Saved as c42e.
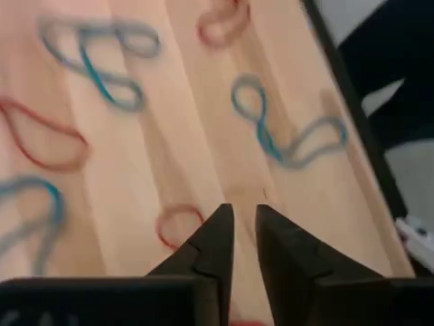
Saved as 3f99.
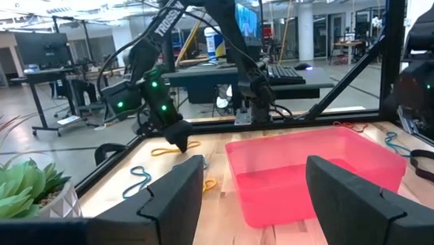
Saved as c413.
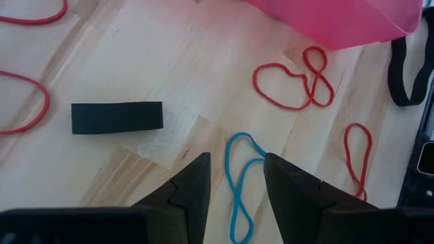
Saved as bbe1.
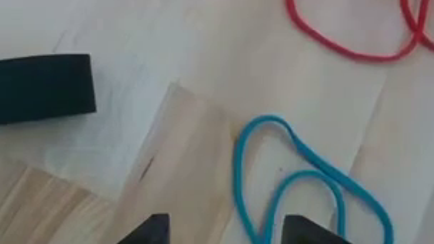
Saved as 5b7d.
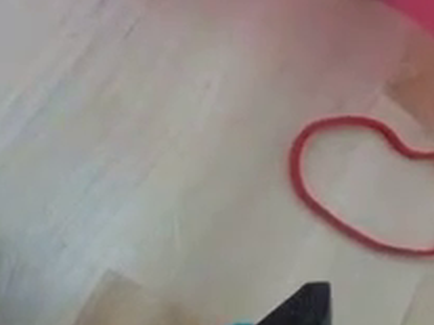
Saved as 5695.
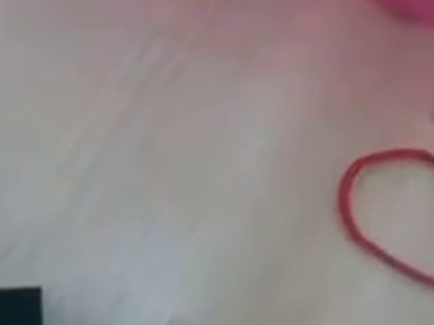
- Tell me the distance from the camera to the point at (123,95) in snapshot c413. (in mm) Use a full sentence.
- Seen from the camera, the point at (123,95) in snapshot c413 lies at a depth of 156 millimeters.
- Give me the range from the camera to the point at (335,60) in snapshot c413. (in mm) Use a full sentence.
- The point at (335,60) in snapshot c413 is at a depth of 236 millimeters.
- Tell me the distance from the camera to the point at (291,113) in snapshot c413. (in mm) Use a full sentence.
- The distance between the lens and the point at (291,113) in snapshot c413 is 211 millimeters.
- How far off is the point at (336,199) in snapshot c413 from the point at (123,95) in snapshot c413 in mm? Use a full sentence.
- The vector from the point at (123,95) in snapshot c413 to the point at (336,199) in snapshot c413 has a length of 144 millimeters.
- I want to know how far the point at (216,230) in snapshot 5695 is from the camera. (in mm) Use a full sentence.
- The point at (216,230) in snapshot 5695 is at a depth of 191 millimeters.
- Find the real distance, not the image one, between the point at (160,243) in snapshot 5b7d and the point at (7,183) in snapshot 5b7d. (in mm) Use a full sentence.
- The distance of the point at (160,243) in snapshot 5b7d from the point at (7,183) in snapshot 5b7d is about 40 millimeters.
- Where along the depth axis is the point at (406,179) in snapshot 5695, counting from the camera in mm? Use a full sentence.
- From the lens, the point at (406,179) in snapshot 5695 is about 212 millimeters away.
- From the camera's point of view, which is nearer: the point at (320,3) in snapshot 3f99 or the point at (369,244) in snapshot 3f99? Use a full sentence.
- Comparing how far the point at (320,3) in snapshot 3f99 and the point at (369,244) in snapshot 3f99 are from the camera, the nearer is the point at (369,244) in snapshot 3f99.
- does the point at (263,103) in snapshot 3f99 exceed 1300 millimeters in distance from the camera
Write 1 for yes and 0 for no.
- 0
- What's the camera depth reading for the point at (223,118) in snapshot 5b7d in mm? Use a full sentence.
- Seen from the camera, the point at (223,118) in snapshot 5b7d lies at a depth of 197 millimeters.
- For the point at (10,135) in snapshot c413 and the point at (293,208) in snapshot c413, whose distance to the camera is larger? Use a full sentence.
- From the camera's viewpoint, the farther of the point at (10,135) in snapshot c413 and the point at (293,208) in snapshot c413 is the point at (10,135) in snapshot c413.
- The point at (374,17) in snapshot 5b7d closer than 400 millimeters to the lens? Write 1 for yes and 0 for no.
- 1
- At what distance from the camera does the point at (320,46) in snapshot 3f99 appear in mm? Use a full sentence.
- The depth of the point at (320,46) in snapshot 3f99 is 3232 millimeters.
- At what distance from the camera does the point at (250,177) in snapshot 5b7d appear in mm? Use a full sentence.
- The distance from the camera to the point at (250,177) in snapshot 5b7d comes out to 197 millimeters.
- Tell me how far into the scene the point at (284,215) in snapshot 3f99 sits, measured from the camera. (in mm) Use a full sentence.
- The photo places the point at (284,215) in snapshot 3f99 at a depth of 310 millimeters.
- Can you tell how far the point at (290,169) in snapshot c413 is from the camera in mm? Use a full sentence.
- The camera sees the point at (290,169) in snapshot c413 at a depth of 84 millimeters.
